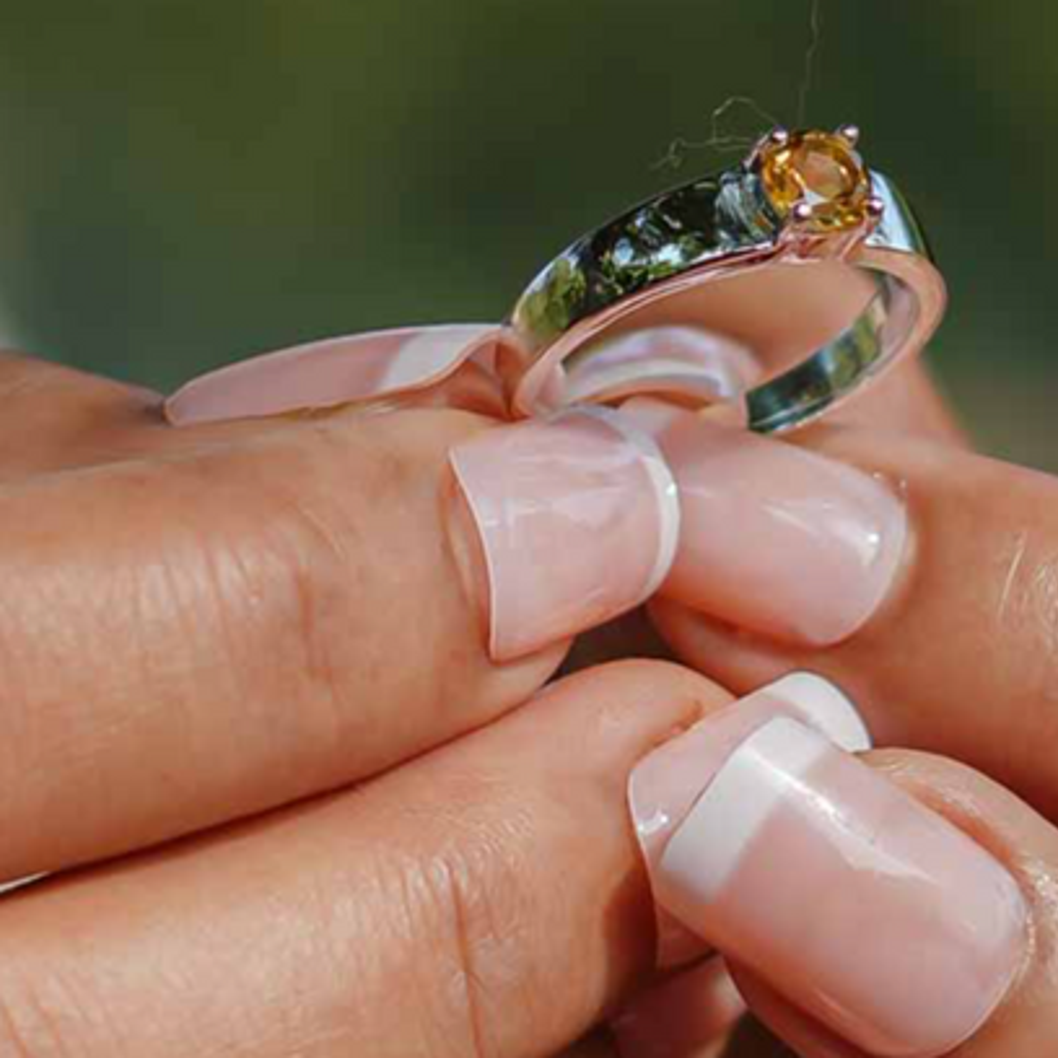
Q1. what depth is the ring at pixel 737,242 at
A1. approximately 11.3 cm

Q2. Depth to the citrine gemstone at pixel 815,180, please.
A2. approximately 11.5 cm

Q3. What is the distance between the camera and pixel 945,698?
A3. approximately 12.5 cm

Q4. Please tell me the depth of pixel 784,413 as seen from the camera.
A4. approximately 13.4 cm

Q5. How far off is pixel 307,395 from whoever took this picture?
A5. approximately 12.5 cm

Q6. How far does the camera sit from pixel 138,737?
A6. approximately 10.7 cm

